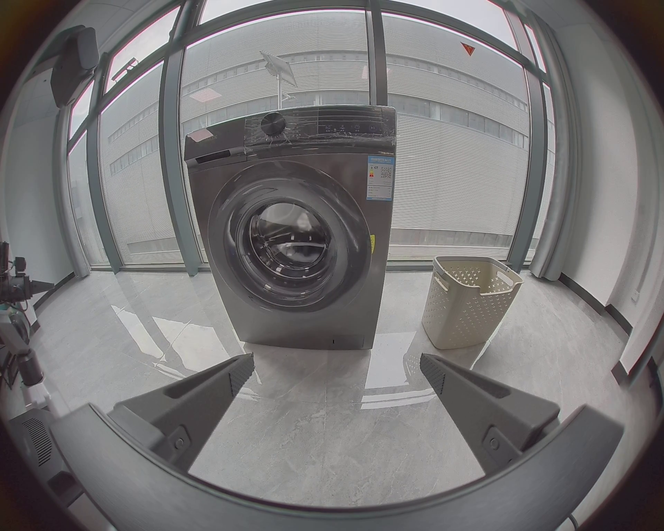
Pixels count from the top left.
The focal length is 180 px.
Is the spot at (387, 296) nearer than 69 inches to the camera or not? yep
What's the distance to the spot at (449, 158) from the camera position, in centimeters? Its depth is about 100.2 centimeters.
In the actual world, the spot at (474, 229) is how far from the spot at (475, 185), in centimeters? Estimated: 37.2 centimeters.
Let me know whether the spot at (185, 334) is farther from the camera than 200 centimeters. nope
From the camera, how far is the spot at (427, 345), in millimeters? Depth: 714 millimeters.
